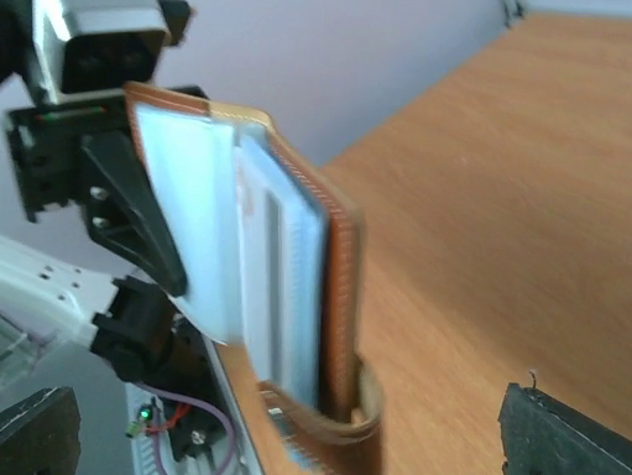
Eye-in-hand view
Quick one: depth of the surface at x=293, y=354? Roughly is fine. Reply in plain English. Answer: Looking through the camera, the surface at x=293, y=354 is about 0.14 m away.
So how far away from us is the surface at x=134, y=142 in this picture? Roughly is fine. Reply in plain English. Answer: From where the picture was taken, the surface at x=134, y=142 is about 0.22 m away.
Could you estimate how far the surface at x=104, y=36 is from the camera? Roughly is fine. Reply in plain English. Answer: The depth of the surface at x=104, y=36 is 0.18 m.
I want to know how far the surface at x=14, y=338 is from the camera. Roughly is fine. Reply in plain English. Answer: From the viewpoint of this photo, the surface at x=14, y=338 is 0.77 m away.
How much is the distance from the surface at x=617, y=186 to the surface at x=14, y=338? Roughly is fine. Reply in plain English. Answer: A string stretched from the surface at x=617, y=186 to the surface at x=14, y=338 would measure 0.87 m.
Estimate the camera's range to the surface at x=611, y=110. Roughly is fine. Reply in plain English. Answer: From where the picture was taken, the surface at x=611, y=110 is about 0.57 m away.
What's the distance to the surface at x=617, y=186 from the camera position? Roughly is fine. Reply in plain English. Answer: The depth of the surface at x=617, y=186 is 0.49 m.
